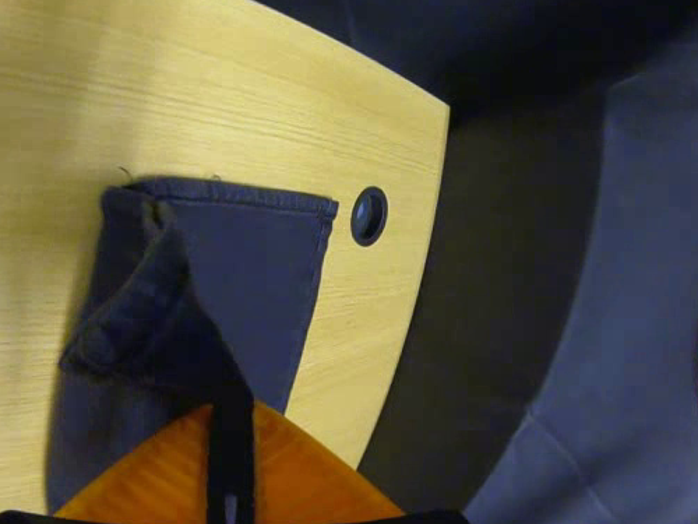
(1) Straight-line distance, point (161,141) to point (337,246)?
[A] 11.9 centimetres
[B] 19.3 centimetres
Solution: [B]
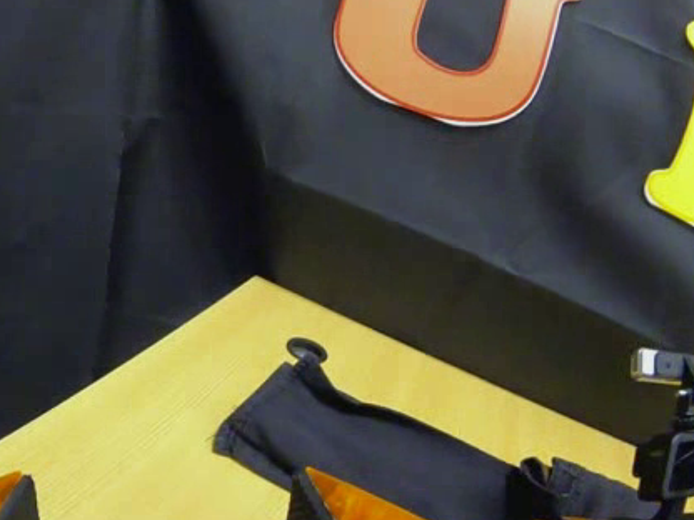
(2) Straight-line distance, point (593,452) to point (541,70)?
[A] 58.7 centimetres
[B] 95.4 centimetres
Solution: [A]
